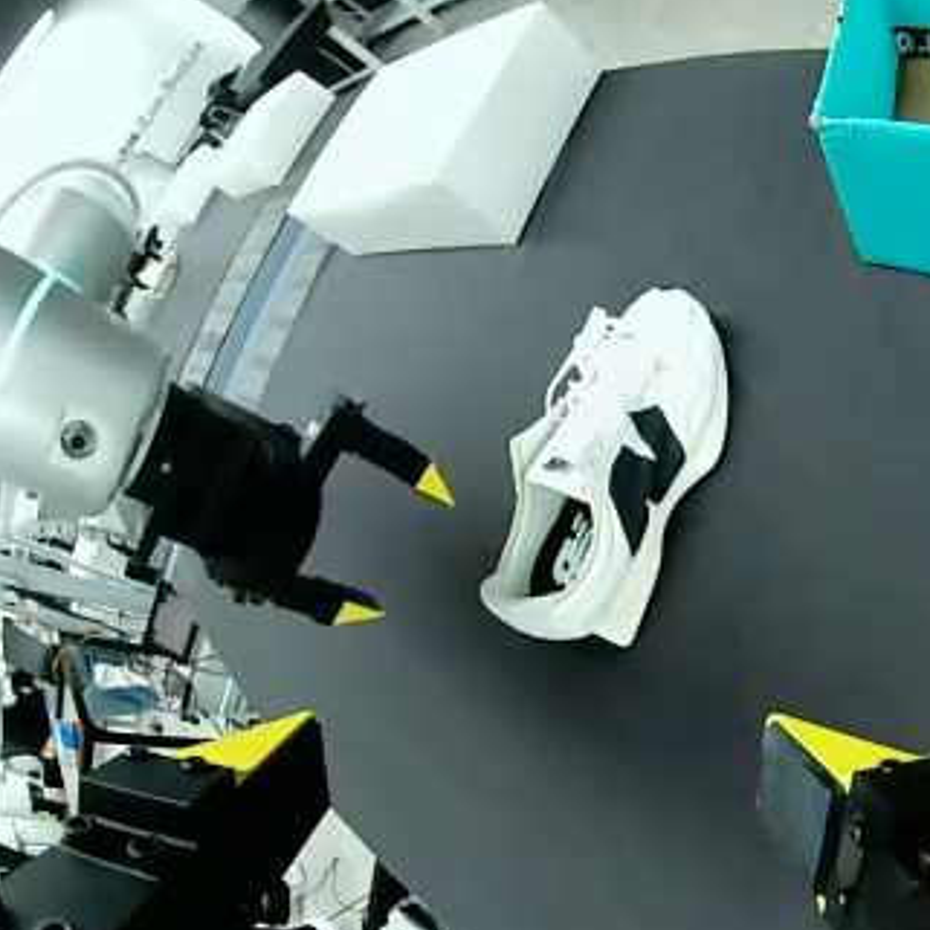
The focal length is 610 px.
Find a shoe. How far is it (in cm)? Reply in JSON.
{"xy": [615, 473], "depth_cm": 40.2}
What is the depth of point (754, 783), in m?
0.370
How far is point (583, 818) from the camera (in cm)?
43.6
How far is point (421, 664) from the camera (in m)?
0.577
